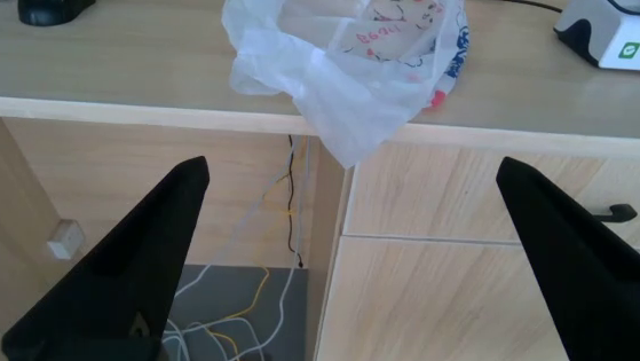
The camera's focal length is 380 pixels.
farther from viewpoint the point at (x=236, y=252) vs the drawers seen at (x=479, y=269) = point at (x=236, y=252)
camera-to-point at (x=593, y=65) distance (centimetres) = 41.6
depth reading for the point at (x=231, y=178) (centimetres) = 96.6
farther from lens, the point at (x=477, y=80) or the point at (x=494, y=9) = point at (x=494, y=9)
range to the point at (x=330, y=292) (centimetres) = 47.9
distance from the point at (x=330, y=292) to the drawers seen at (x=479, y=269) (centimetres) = 18.5
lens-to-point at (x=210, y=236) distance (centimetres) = 113.3
